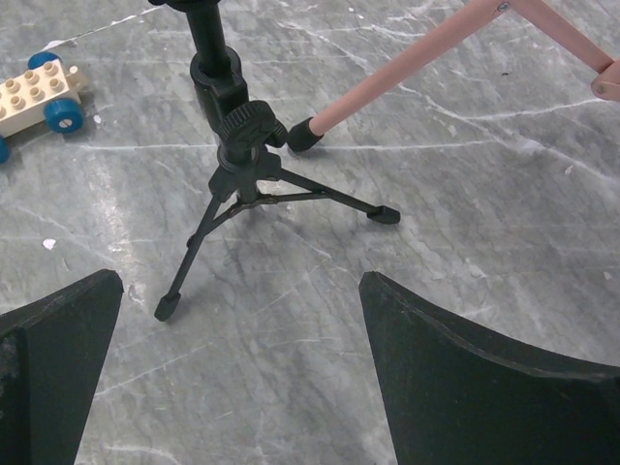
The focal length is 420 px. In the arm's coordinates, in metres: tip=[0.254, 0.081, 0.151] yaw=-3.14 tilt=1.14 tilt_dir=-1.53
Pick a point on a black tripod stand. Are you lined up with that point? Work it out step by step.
Black tripod stand: pixel (236, 145)
Going straight down, the gripper lands at: (262, 313)
Gap right in the picture: about 0.000 m
Gap up in the picture: about 0.052 m
Picture right, in the arm's axes = (cos(yaw), sin(yaw)) = (cos(-3.14), sin(-3.14)) = (-1.000, -0.002)
Picture up, in the arm's axes = (-sin(yaw), cos(yaw)) = (0.002, -1.000)
Move = gap right * picture right + gap up * picture up = 0.000 * (-1.000, -0.002) + 0.052 * (0.002, -1.000) = (0.000, -0.052) m
New position = tip + move = (0.254, 0.081) + (0.000, -0.052) = (0.254, 0.029) m
Distance to move = sqrt(0.000^2 + (-0.052)^2) = 0.052 m
Lined up (within 0.02 m)? 0.052 >= 0.02, so no
